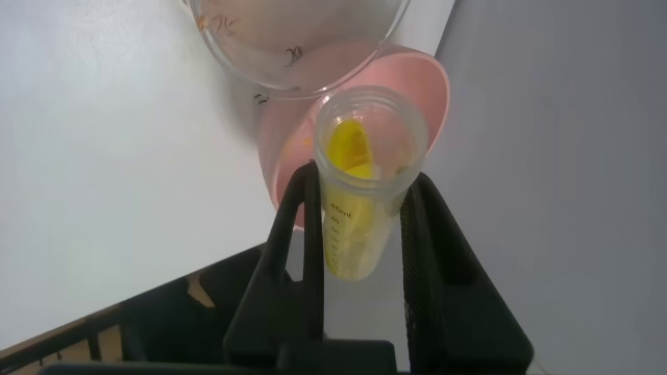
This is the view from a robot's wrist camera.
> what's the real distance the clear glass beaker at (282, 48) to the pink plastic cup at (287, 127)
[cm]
7.2 cm
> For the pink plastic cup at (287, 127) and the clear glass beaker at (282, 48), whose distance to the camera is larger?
It would be the clear glass beaker.
